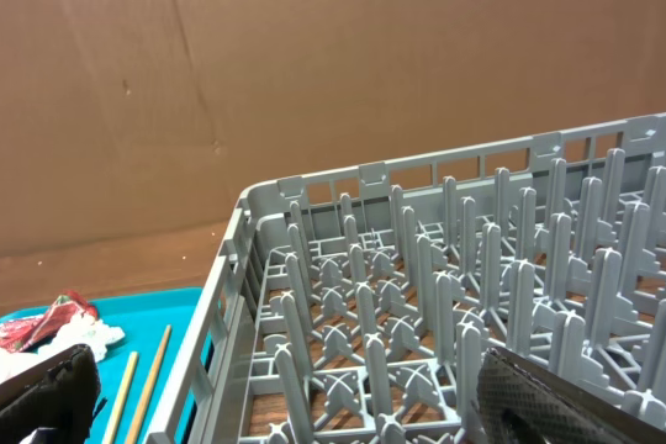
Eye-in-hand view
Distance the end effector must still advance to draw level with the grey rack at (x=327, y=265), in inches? Along where the gripper points, the separation between its tips and the grey rack at (x=327, y=265) is 11.2 in.
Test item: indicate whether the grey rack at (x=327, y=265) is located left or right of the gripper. The lateral correction needed for the grey rack at (x=327, y=265) is to the right.
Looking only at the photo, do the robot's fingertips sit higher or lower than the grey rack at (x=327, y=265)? The robot's fingertips are lower in the photo.
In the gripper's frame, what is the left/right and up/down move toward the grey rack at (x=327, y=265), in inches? The sideways and vertical offset from the gripper's axis to the grey rack at (x=327, y=265) is 1.6 in to the right and 5.6 in down.
